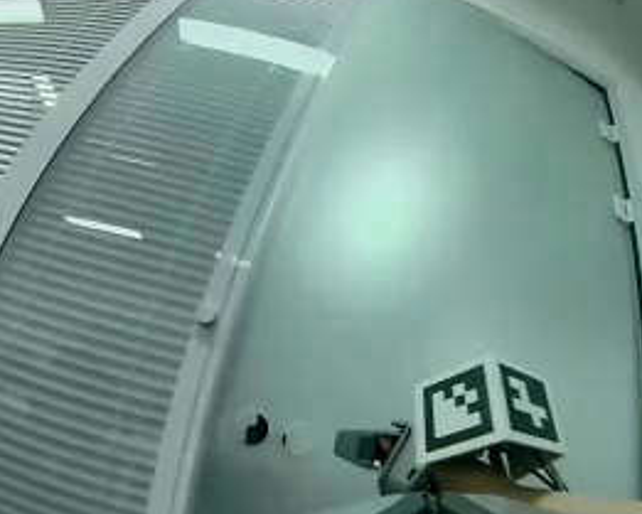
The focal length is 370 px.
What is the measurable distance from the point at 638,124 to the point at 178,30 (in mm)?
1388

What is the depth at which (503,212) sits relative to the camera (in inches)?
28.29

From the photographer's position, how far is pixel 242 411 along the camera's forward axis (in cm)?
52.8

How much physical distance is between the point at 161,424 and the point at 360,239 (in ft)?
1.410

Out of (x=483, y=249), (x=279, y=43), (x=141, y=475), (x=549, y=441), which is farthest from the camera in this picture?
(x=279, y=43)

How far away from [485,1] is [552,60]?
30.7 cm

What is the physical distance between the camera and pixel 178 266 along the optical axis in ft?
2.015

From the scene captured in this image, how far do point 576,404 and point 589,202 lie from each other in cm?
52.0

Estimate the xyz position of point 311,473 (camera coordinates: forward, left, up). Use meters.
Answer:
(0.497, 0.028, -0.313)

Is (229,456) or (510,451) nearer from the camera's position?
(510,451)

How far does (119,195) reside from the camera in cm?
66.4

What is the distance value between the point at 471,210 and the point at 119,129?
0.711 metres

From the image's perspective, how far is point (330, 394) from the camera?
0.547 m

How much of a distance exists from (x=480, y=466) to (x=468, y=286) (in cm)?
45.5

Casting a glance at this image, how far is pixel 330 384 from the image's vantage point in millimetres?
553

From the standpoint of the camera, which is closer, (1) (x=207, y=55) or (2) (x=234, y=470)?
(2) (x=234, y=470)

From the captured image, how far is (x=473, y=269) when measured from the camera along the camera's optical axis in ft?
2.146

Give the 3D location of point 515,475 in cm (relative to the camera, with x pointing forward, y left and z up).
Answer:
(21.4, -13.5, -16.0)

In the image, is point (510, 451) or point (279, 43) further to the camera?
point (279, 43)

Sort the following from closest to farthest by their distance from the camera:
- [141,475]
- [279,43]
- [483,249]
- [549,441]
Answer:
1. [549,441]
2. [141,475]
3. [483,249]
4. [279,43]

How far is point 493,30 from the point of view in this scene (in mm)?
1022

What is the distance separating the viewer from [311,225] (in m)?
0.662

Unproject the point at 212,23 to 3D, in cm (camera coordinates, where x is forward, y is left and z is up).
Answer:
(88.2, 28.5, 56.7)
